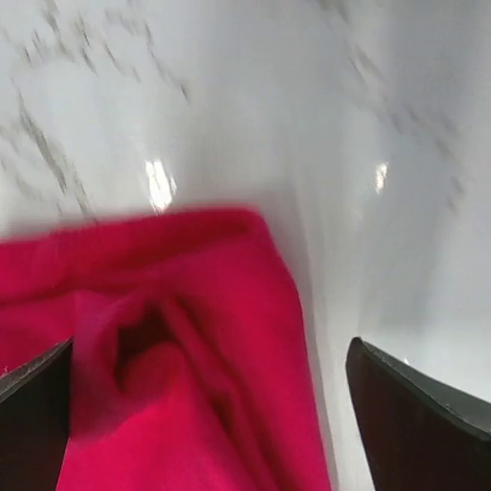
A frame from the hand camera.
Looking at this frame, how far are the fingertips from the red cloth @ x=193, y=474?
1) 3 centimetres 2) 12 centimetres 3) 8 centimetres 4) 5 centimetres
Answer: 4) 5 centimetres
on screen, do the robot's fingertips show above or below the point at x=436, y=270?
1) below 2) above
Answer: 1) below
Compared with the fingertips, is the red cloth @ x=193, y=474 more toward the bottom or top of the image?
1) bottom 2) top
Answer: 1) bottom
